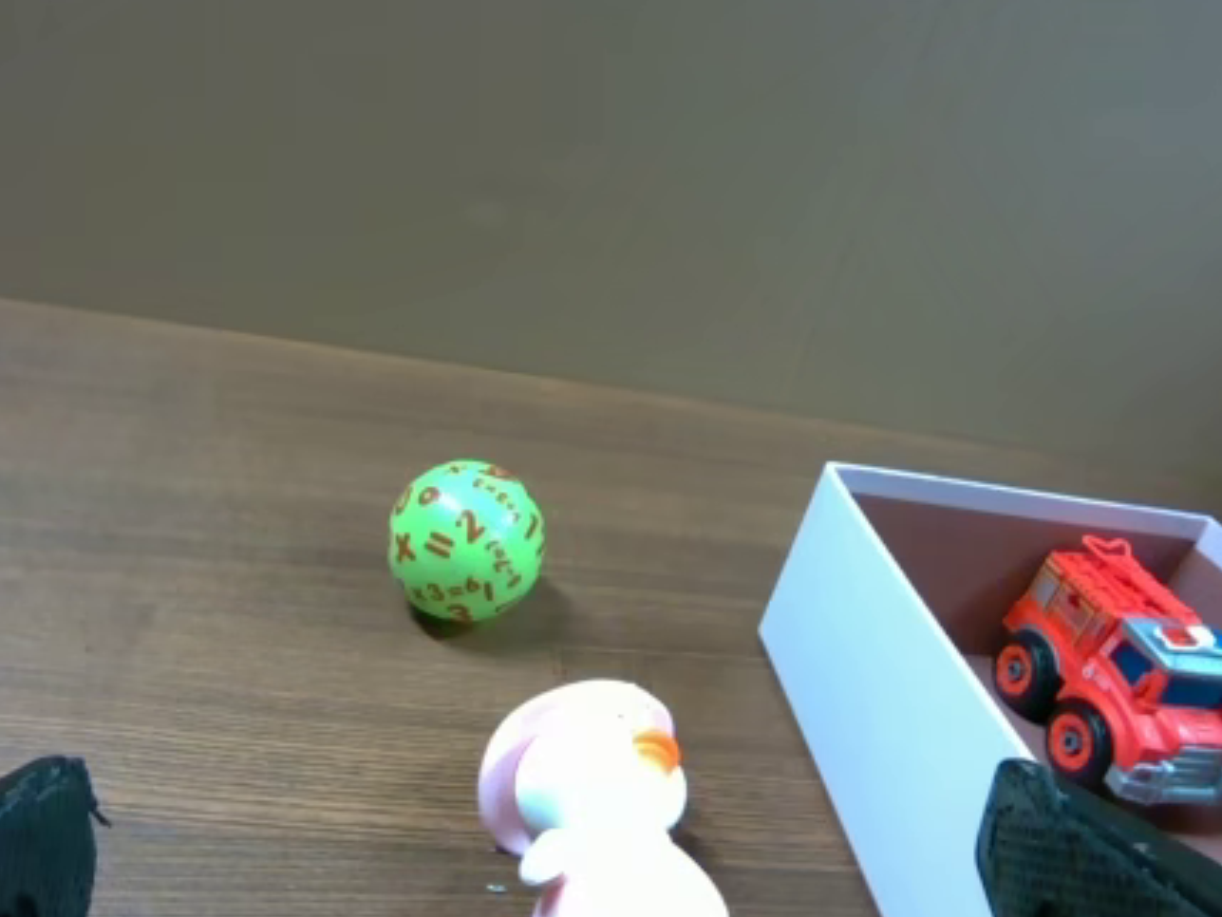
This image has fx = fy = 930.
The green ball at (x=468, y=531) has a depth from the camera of 13.9 in.
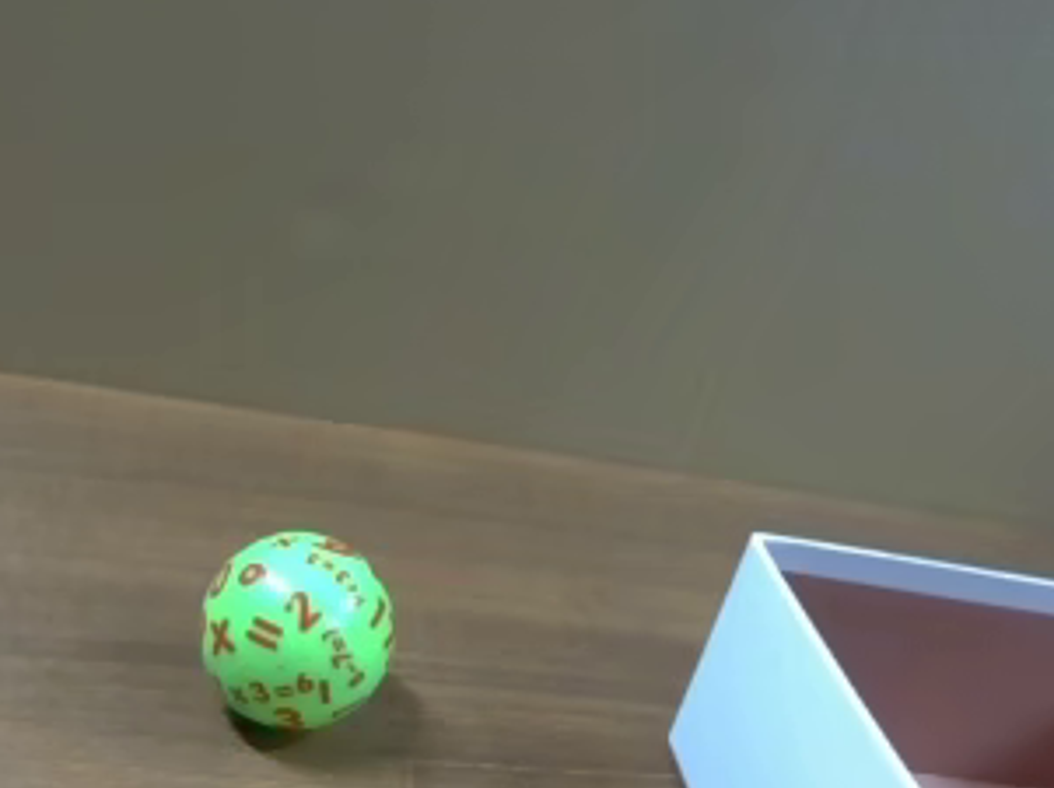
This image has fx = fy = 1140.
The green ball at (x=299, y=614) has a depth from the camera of 13.9 in.
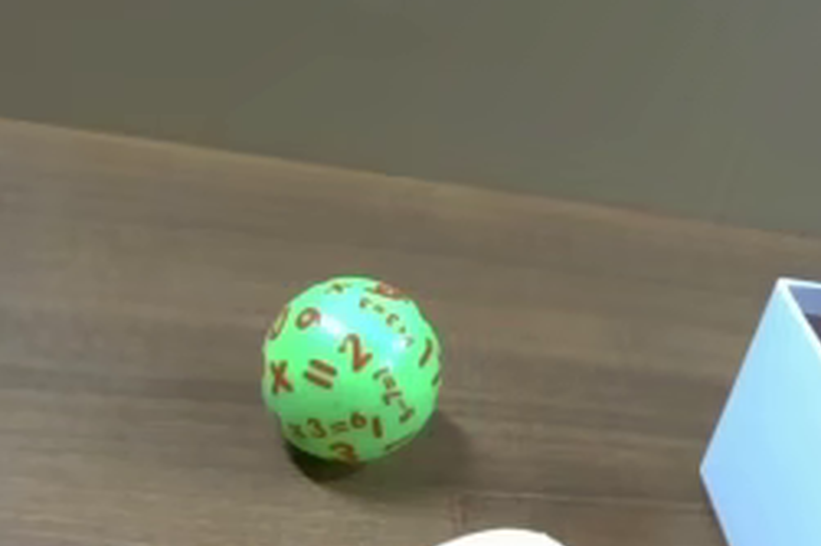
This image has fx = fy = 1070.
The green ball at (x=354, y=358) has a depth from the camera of 13.9 in.
